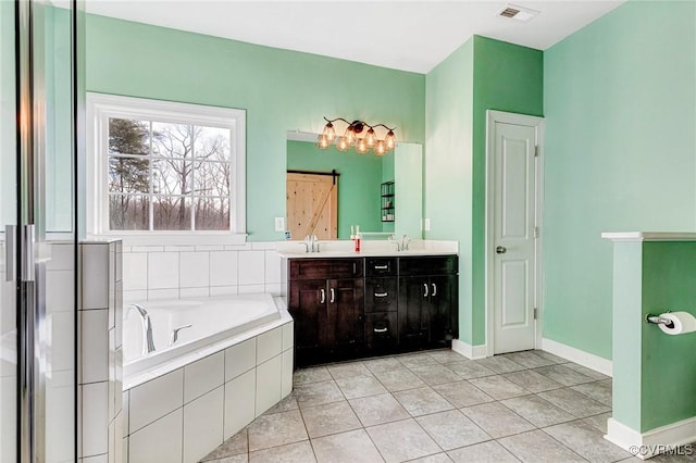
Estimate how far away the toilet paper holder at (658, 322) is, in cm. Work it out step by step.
Edge pixels: (645, 317), (673, 324)
Physical size ≈ 13.3 cm
Size in the image = √((673 - 645)² + (324 - 317)²) = 29 px
Focal length ≈ 350 px
Depth = focal length · physical size / size in the image = 350 · 13.3 / 29 = 160.5 cm
